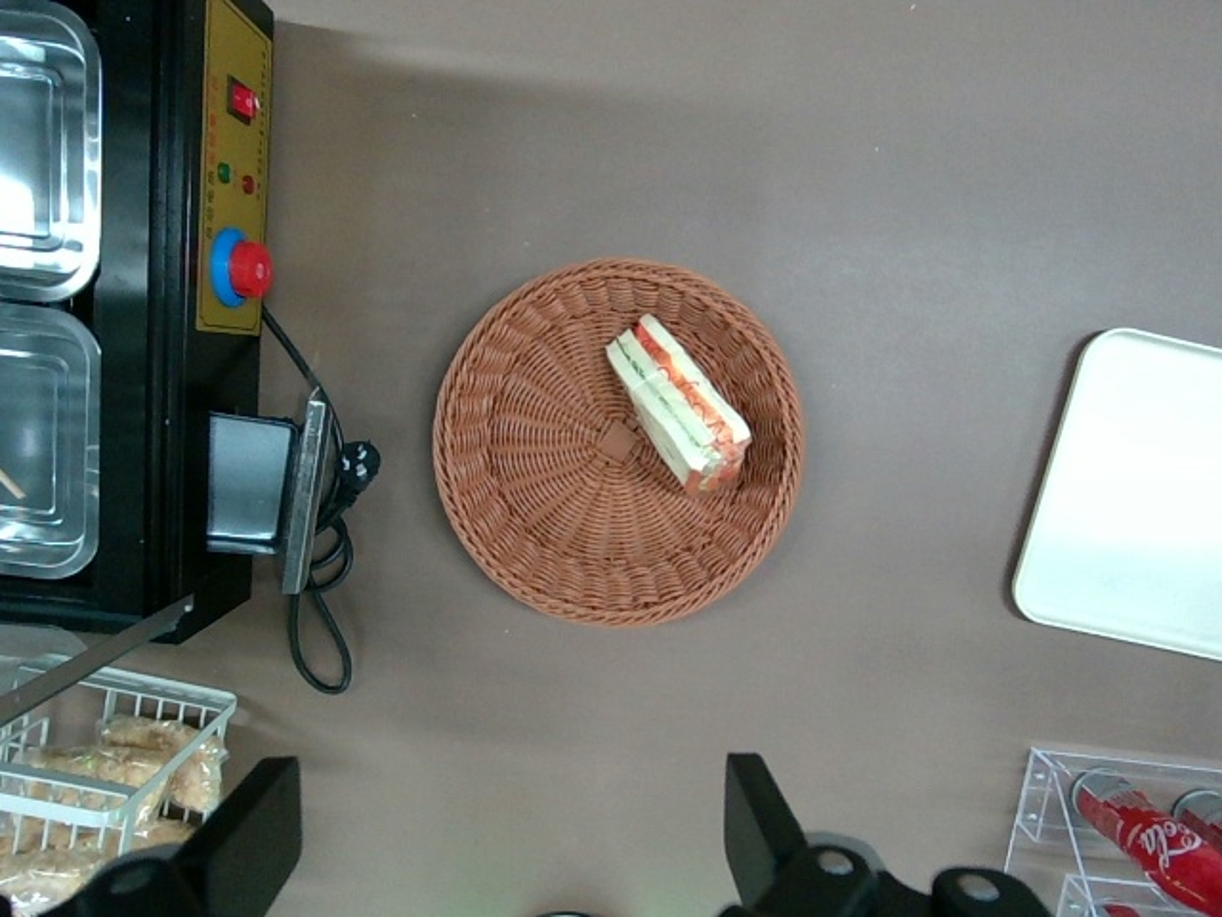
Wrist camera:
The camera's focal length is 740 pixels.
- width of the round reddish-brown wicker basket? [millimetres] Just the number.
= 294
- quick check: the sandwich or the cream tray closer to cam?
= sandwich
